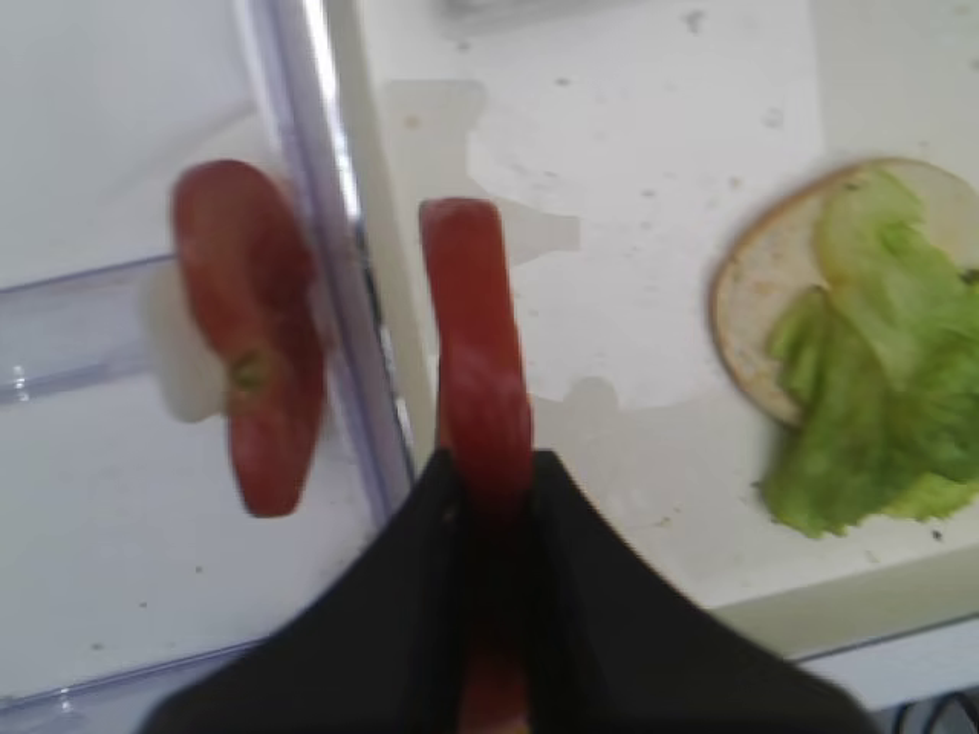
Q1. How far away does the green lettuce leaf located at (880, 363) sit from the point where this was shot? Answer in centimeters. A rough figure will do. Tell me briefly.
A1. 23 centimetres.

